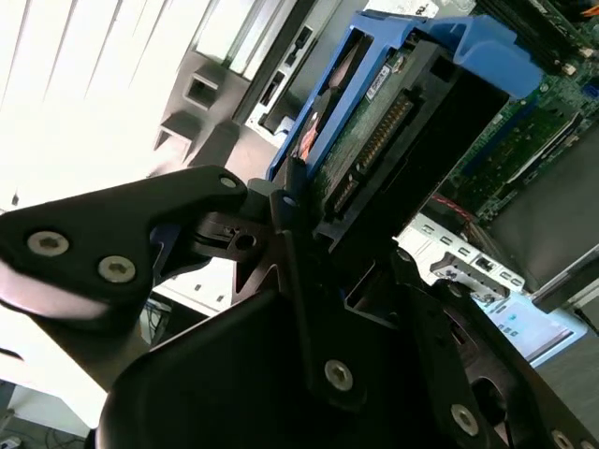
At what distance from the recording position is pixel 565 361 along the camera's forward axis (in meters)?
2.030

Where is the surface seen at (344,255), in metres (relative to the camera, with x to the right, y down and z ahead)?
(0.015, 0.011, 0.124)

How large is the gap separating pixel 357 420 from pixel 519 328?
2.067 ft

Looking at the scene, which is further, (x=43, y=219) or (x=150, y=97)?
(x=150, y=97)

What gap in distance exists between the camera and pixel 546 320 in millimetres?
568

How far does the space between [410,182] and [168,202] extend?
7.0 cm

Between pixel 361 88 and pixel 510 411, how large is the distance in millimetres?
109

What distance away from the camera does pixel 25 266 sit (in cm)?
6.3

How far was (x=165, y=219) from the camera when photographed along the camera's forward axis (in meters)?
0.089

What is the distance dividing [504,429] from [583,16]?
41.8 centimetres

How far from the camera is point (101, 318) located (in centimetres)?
6.7

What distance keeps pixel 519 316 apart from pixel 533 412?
56.6 centimetres

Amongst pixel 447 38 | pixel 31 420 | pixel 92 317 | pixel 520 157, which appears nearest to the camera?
pixel 92 317

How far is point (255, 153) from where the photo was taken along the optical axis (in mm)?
459

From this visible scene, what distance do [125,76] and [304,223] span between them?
40.4 centimetres

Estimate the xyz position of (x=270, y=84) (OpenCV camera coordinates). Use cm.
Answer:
(-2.0, -9.8, 26.2)

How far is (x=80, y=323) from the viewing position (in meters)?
0.068

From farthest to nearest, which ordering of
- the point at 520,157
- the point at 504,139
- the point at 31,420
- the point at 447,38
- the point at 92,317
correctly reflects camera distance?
the point at 31,420 > the point at 504,139 > the point at 520,157 > the point at 447,38 > the point at 92,317

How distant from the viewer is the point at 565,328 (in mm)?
578

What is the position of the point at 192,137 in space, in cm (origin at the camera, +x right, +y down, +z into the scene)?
(-12.1, -9.7, 41.9)

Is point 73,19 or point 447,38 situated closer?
point 447,38

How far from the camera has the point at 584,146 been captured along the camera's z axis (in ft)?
1.386
